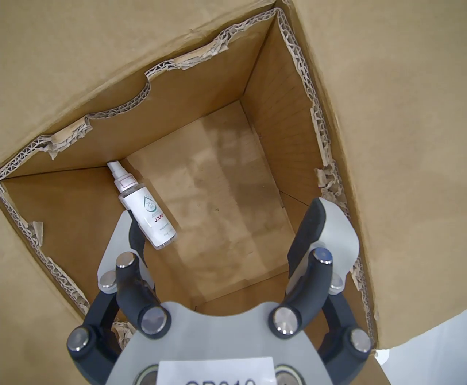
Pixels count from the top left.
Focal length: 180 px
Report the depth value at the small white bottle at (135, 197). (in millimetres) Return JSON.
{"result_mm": 226}

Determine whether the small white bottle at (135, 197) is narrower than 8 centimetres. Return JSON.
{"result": true}

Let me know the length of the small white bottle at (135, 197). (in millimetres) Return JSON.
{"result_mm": 133}

